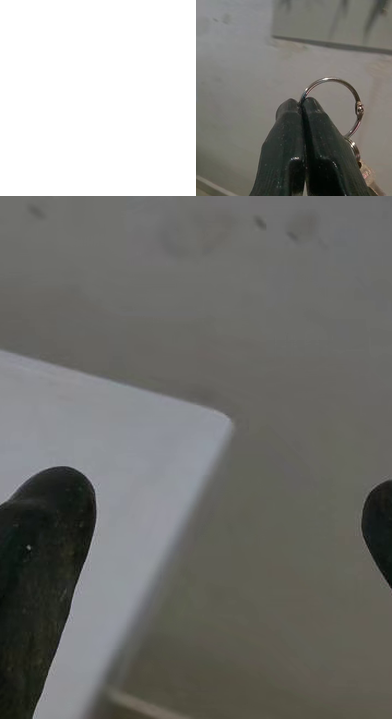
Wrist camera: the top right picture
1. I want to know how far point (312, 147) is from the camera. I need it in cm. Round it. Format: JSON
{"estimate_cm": 6}
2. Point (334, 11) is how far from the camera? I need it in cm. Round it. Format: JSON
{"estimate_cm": 36}
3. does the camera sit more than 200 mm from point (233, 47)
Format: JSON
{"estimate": true}
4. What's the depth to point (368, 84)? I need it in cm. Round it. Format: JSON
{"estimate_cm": 39}
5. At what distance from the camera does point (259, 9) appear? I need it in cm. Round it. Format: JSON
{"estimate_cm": 41}
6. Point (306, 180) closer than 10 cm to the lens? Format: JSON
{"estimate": true}
